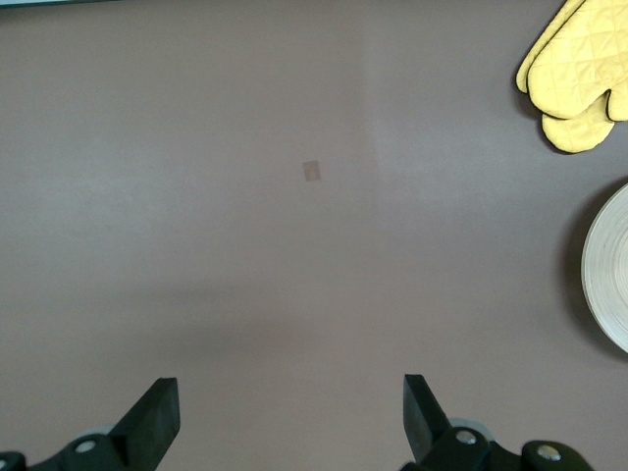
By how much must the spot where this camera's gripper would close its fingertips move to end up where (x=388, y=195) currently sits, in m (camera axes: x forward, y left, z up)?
(0.418, -0.119, 0.130)

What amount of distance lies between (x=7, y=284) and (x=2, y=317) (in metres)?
0.056

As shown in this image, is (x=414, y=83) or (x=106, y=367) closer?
(x=414, y=83)

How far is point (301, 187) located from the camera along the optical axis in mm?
587

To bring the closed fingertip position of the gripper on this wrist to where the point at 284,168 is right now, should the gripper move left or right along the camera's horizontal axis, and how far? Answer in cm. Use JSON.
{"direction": "left", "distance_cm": 4.1}

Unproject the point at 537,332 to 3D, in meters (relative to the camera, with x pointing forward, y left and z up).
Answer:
(0.584, -0.341, -0.143)

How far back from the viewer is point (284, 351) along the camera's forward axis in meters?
0.602

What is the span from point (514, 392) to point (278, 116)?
565mm

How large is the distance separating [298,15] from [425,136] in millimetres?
266

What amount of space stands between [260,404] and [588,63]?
70.5cm

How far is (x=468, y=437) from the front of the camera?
0.102 metres

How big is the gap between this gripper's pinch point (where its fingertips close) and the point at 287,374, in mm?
466

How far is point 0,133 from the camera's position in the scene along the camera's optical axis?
0.602 metres

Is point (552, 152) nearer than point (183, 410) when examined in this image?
Yes

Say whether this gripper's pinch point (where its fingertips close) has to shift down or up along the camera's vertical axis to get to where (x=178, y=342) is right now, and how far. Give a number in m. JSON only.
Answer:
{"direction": "down", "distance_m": 0.104}

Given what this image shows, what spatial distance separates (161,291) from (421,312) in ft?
1.352

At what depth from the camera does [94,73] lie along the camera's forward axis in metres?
0.590

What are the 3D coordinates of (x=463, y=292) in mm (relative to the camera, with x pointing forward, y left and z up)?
(586, -226, -82)

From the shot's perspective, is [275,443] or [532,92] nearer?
[532,92]

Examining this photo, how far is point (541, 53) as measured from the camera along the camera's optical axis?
0.534 metres

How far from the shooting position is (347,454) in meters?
0.608

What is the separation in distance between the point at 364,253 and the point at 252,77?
0.321m

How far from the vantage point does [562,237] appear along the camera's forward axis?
0.575 metres

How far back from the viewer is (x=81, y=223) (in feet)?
1.985

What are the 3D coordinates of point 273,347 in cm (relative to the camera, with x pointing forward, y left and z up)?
(60.2, 6.9, -17.1)
